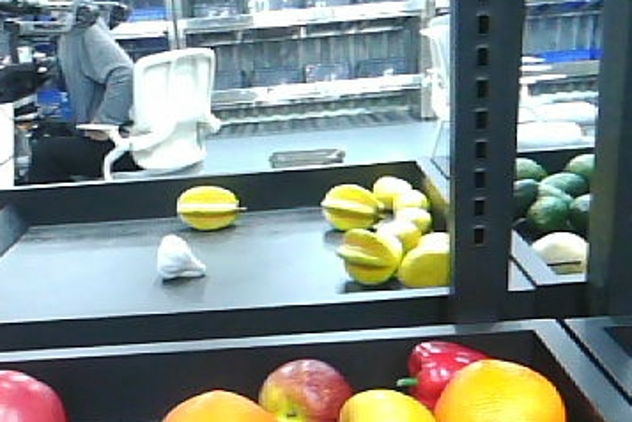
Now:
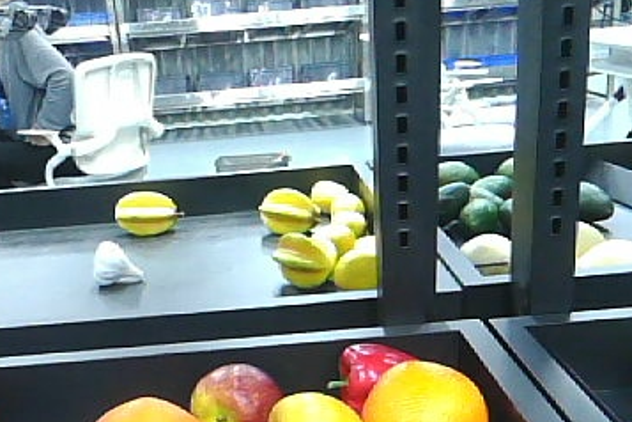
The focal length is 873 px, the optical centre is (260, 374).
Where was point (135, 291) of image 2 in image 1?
[199, 285]
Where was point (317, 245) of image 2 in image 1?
[383, 241]
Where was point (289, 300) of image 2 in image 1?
[356, 296]
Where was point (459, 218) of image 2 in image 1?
[526, 216]
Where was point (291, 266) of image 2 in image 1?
[355, 263]
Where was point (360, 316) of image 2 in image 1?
[429, 314]
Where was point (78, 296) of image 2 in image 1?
[143, 289]
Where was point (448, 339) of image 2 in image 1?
[522, 338]
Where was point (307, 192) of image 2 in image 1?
[369, 188]
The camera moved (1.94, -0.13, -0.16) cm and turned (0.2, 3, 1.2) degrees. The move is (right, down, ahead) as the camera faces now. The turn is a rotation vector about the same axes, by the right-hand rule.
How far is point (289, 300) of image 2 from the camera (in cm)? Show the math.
In image 1: (356, 296)
Lens distortion: small
Without the rotation = (356, 296) rotated by (-0.2, -3, -1.2) degrees = (308, 298)
Shift in x = 308 - 289 = 19 px
Pixels from centre = 308 - 260 = 48 px
Depth = (focal length * move right - pixels from centre * move ahead) / shift = (873 * 1.94 - 48 * (-0.16)) / 19 = (1693.62 - (-7.68)) / 19 = 1701.3 / 19 = 89.5 cm
